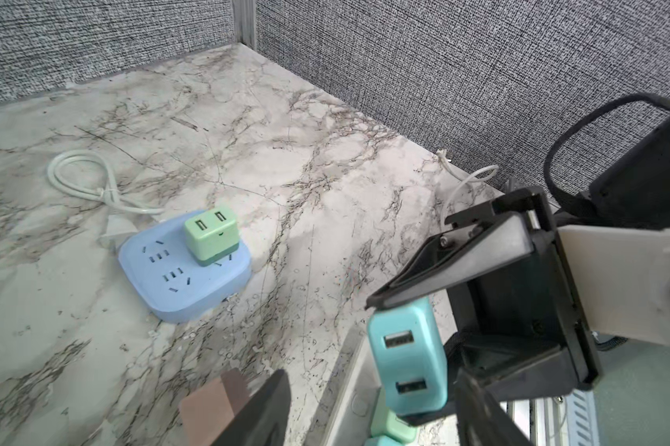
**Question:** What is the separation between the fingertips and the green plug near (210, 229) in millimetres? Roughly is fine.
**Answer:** 215 millimetres.

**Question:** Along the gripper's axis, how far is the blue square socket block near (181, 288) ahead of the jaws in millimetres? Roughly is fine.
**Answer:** 142 millimetres.

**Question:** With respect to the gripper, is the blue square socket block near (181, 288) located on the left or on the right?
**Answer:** Left.

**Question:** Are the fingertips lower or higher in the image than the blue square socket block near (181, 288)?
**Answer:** Lower.

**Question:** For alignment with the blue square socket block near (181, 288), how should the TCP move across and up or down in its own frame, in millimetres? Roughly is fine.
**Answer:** Left 176 millimetres and down 68 millimetres.

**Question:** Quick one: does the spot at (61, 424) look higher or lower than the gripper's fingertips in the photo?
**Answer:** Lower.

